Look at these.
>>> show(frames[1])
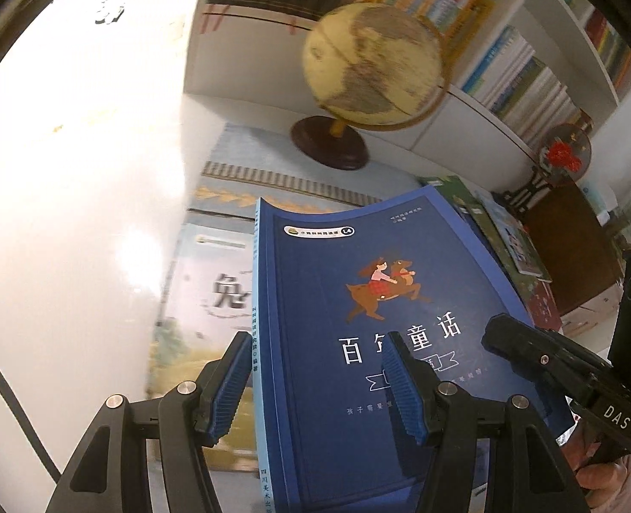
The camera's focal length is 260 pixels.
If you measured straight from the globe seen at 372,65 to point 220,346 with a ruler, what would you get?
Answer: about 12.9 inches
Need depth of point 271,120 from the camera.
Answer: about 16.5 inches
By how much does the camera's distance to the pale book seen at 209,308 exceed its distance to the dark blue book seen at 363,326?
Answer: about 2.9 inches
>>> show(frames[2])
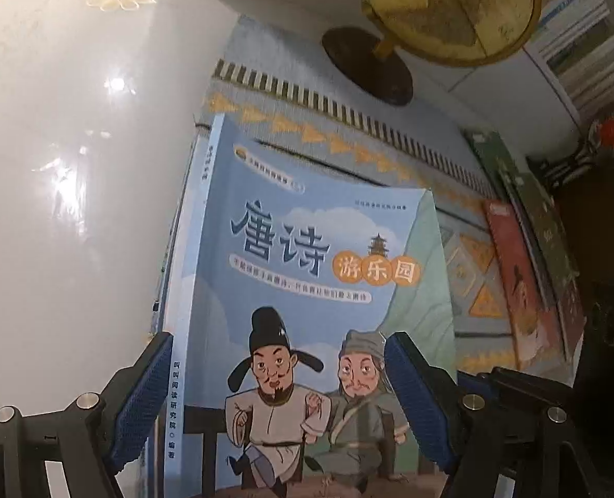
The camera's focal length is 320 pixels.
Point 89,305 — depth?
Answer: about 5.4 inches
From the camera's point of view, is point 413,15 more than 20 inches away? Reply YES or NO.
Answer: NO
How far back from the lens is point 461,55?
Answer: about 10.3 inches
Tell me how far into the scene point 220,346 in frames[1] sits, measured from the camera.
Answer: about 8.1 inches
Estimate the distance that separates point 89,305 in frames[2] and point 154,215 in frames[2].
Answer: about 2.6 inches
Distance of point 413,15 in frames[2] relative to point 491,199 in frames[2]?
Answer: about 10.4 inches
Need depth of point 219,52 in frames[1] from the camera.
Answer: about 13.5 inches
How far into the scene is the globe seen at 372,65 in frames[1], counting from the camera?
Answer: about 9.2 inches
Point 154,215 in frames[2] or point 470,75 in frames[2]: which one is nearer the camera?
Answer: point 154,215 in frames[2]
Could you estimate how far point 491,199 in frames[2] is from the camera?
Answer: about 15.2 inches
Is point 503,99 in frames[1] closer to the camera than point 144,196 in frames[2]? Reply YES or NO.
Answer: NO
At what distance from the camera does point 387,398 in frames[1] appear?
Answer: about 4.6 inches
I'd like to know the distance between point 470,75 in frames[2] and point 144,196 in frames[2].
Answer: about 22.0 inches
